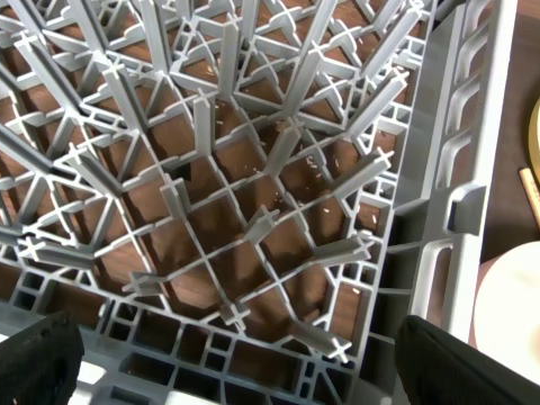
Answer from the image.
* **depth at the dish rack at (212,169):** 0.283 m
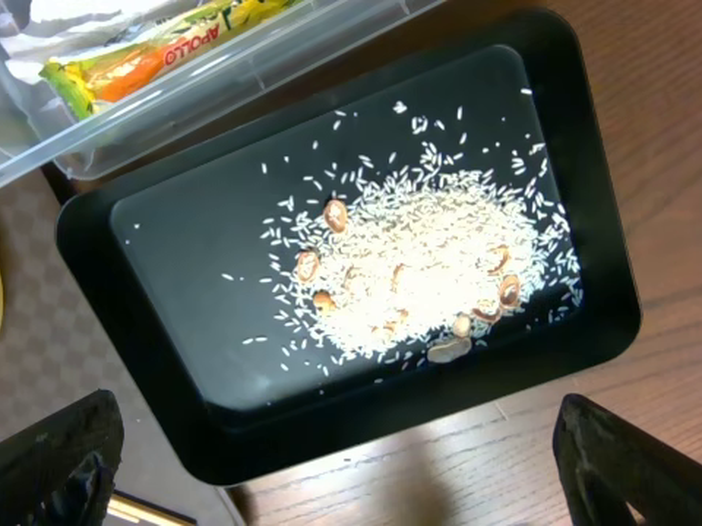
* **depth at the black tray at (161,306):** 0.287 m
